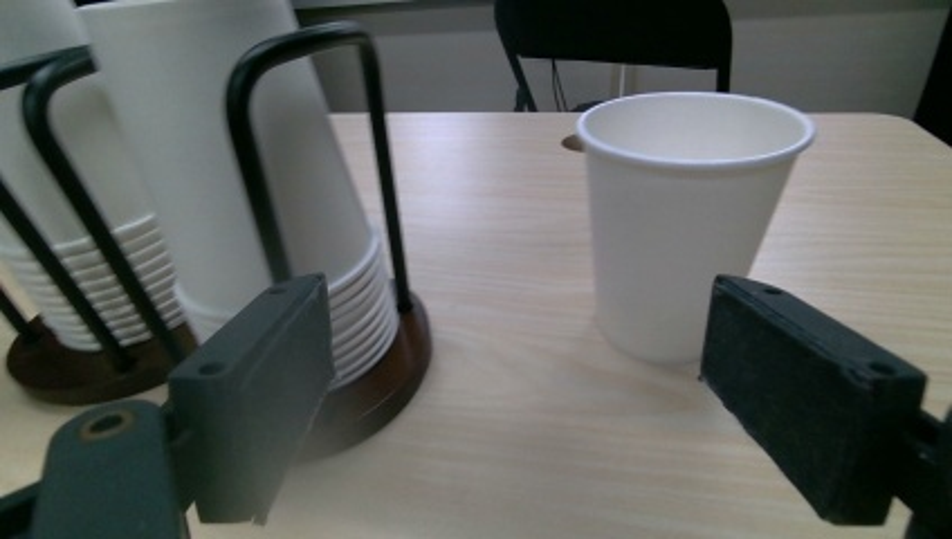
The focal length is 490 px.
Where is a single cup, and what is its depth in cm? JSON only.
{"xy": [688, 225], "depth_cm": 15.4}
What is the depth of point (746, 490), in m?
0.148
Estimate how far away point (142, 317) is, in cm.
17.1
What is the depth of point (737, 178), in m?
0.142
